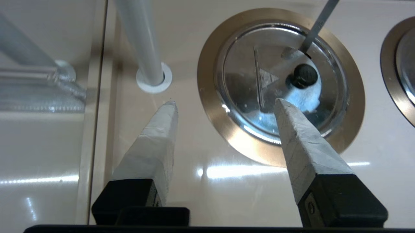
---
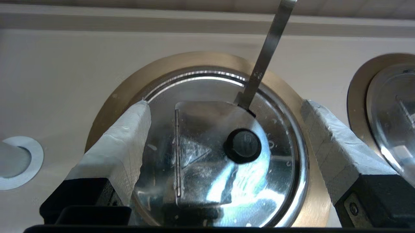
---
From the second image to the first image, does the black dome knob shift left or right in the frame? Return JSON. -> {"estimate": "right"}
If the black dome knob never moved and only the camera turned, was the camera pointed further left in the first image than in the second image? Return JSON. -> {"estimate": "yes"}
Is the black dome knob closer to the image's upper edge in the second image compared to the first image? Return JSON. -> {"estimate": "no"}
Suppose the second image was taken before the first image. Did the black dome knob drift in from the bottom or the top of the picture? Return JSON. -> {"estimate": "the bottom"}
